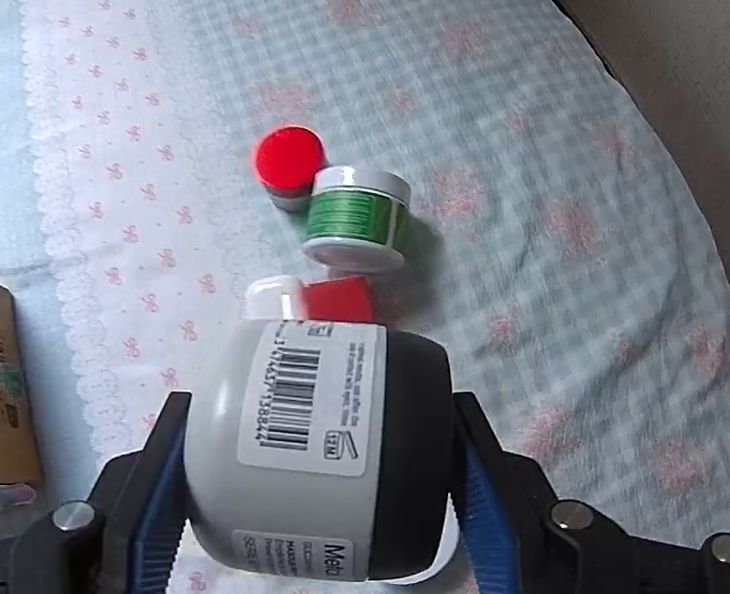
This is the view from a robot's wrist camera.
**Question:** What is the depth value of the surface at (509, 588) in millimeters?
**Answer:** ~69 millimeters

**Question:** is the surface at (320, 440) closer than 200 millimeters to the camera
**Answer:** yes

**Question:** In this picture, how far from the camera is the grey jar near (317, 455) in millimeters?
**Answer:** ~89 millimeters

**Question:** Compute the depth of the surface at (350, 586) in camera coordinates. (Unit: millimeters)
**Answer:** ~349 millimeters

